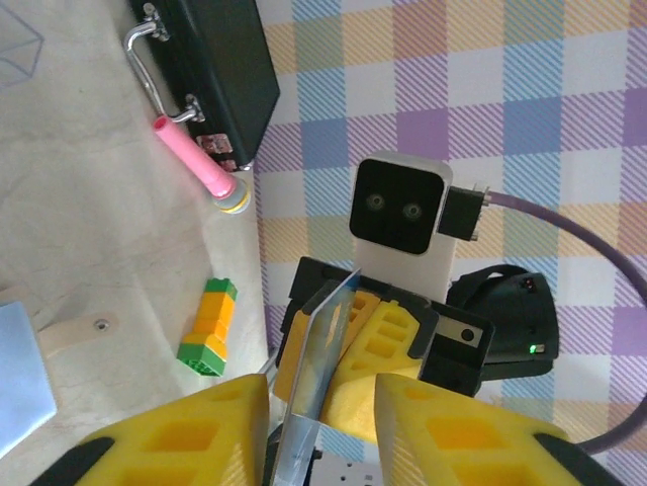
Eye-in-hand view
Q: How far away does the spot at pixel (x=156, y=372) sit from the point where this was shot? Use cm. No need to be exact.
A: 43 centimeters
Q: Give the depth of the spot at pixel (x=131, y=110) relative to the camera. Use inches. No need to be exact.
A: 16 inches
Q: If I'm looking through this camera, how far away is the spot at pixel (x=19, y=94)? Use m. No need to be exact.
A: 0.28 meters
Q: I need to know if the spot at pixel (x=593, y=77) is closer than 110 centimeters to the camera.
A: yes
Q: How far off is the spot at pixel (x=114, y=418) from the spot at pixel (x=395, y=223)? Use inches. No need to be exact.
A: 13 inches
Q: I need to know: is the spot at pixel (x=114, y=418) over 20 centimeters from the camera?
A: yes
